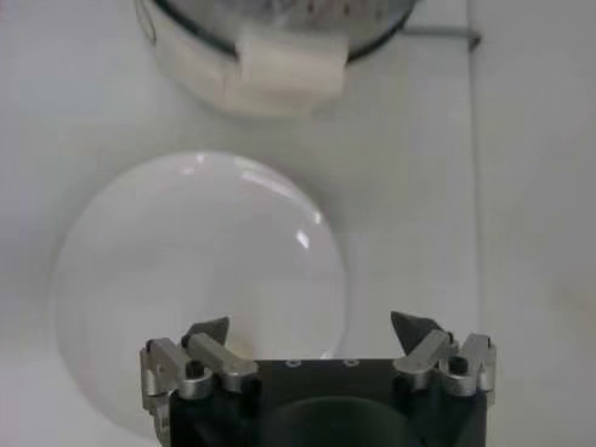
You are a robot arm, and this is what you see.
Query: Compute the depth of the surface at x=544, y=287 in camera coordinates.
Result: 44.7 cm
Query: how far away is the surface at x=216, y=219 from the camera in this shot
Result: 46.5 cm
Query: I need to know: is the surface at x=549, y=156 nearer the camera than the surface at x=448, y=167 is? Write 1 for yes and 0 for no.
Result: 1
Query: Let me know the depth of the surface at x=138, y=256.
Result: 44.0 cm
